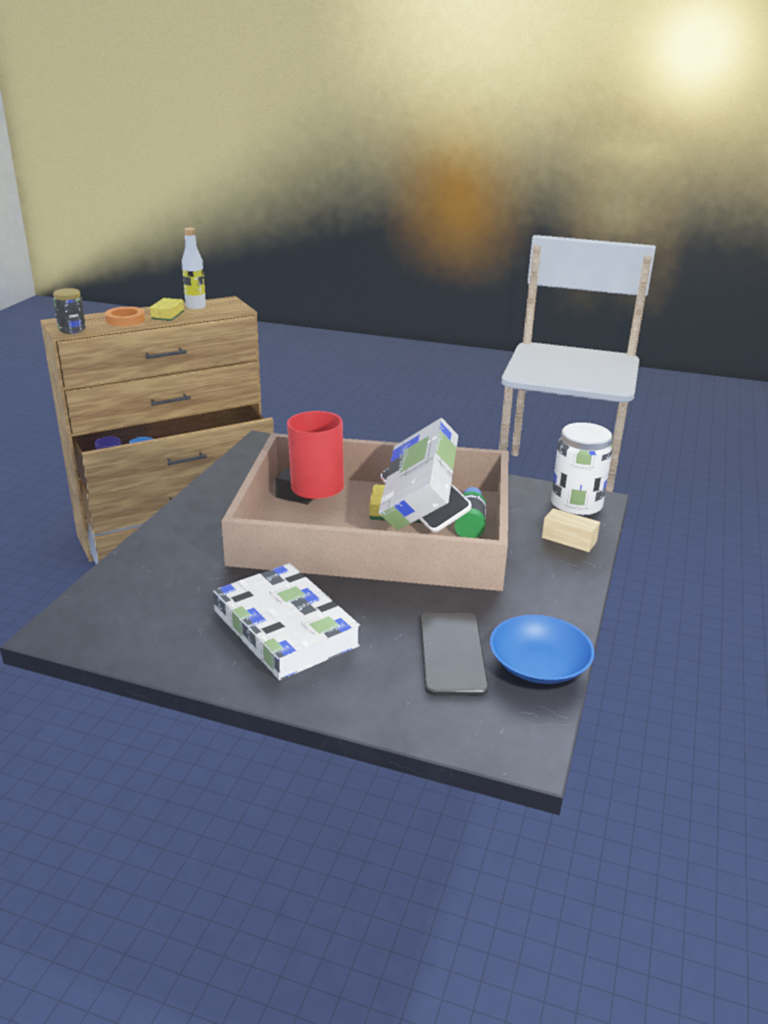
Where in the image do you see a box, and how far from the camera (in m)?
(419,475), 1.275 m

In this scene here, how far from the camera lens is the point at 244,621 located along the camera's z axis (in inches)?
44.12

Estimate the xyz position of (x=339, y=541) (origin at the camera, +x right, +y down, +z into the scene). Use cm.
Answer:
(-6.2, 4.1, 124.5)

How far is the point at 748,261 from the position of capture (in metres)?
4.09

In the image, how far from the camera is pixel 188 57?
14.361 feet

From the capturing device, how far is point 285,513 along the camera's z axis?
1420 millimetres

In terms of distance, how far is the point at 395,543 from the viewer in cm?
123.5

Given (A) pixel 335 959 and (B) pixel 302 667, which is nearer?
(B) pixel 302 667

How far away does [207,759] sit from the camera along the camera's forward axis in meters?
2.09

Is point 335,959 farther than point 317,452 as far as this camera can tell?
Yes

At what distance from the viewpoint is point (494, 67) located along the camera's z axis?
4012 mm

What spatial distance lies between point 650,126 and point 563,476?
10.326 ft

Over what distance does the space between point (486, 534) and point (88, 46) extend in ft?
13.96

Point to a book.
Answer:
(286, 620)

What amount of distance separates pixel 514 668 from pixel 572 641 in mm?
89

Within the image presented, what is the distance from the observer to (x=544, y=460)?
138.22 inches

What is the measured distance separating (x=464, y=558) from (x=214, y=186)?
397.3 centimetres

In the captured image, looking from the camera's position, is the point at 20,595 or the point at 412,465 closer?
the point at 412,465

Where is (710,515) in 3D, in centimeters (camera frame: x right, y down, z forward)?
(115.7, 1.2, 315.8)
